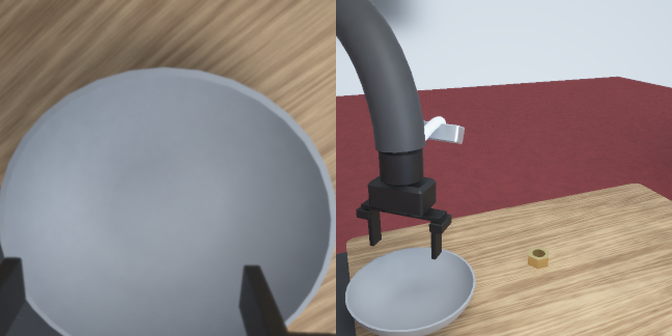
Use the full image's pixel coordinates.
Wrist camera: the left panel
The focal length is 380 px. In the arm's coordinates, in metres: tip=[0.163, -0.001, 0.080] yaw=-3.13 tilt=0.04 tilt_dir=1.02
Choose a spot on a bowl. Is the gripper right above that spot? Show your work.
Bowl: at (165, 215)
Spot straight below the gripper: (147, 196)
Offset right in the image ≈ 0.011 m
Offset up in the image ≈ -0.012 m
Image right, in the arm's axes = (cos(yaw), sin(yaw)) = (cos(-3.13), sin(-3.13)) = (-1.000, -0.012)
Image up, in the arm's axes = (-sin(yaw), cos(yaw)) = (0.012, -1.000)
Move = offset right × image right + offset up × image up = 0.011 × (-1.000, -0.012) + (-0.012) × (0.012, -1.000) = (-0.011, 0.012) m
Goal = tip + move = (0.163, -0.001) + (-0.011, 0.012) = (0.152, 0.011) m
Distance to move = √((-0.011)² + 0.012²) = 0.016 m
Lined up (within 0.02 m)? 0.016 < 0.02, so yes
